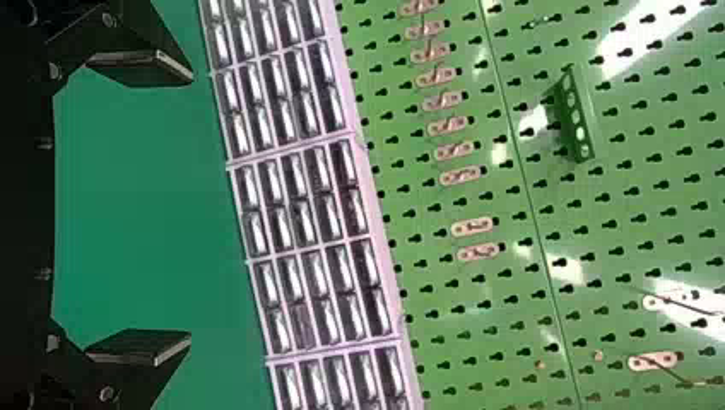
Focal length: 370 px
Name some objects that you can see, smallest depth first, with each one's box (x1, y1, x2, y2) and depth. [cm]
1. silver metal part: [373, 289, 392, 335], 57.1 cm
2. silver metal part: [333, 246, 354, 292], 58.2 cm
3. silver metal part: [321, 299, 340, 345], 58.5 cm
4. silver metal part: [328, 85, 345, 130], 59.1 cm
5. silver metal part: [306, 253, 328, 297], 59.1 cm
6. silver metal part: [270, 309, 292, 354], 59.5 cm
7. silver metal part: [301, 92, 320, 137], 59.5 cm
8. silver metal part: [282, 258, 304, 302], 59.9 cm
9. silver metal part: [256, 263, 280, 308], 60.1 cm
10. silver metal part: [294, 48, 311, 91], 60.4 cm
11. silver metal part: [279, 99, 296, 142], 60.5 cm
12. silver metal part: [263, 161, 284, 203], 60.8 cm
13. silver metal part: [270, 56, 287, 99], 61.1 cm
14. silver metal part: [256, 106, 274, 149], 61.2 cm
15. silver metal part: [260, 9, 277, 51], 61.4 cm
16. silver metal part: [236, 166, 260, 208], 61.5 cm
17. silver metal part: [231, 114, 250, 155], 62.0 cm
18. green terminal block: [554, 65, 598, 162], 62.6 cm
19. green perforated board: [339, 0, 725, 410], 67.9 cm

